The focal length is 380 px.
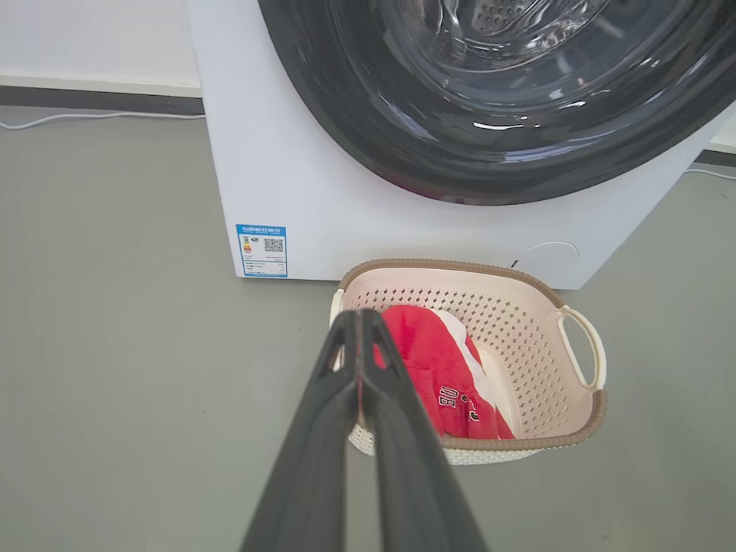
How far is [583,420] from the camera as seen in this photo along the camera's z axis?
0.399m

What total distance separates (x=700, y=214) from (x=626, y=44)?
0.762m

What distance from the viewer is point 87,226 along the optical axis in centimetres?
63.3

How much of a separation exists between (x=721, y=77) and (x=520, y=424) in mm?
445

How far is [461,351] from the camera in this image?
0.509 m

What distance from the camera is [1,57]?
2.225 ft

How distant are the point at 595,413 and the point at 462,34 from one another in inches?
15.97

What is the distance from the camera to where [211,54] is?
33.2 centimetres

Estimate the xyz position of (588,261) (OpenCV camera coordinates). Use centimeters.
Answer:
(35.6, -2.5, 60.2)

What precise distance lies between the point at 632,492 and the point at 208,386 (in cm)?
57.1

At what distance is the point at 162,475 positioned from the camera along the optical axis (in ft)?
1.401

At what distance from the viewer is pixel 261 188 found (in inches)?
17.90

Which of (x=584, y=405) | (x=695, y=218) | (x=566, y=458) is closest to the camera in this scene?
(x=584, y=405)

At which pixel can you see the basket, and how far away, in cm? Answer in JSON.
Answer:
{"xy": [511, 325], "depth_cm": 53.7}

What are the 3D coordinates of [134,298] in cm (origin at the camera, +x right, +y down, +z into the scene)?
(-35.8, 3.4, 56.1)

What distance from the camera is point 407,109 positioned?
370 millimetres

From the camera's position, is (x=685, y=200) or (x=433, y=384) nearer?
(x=433, y=384)
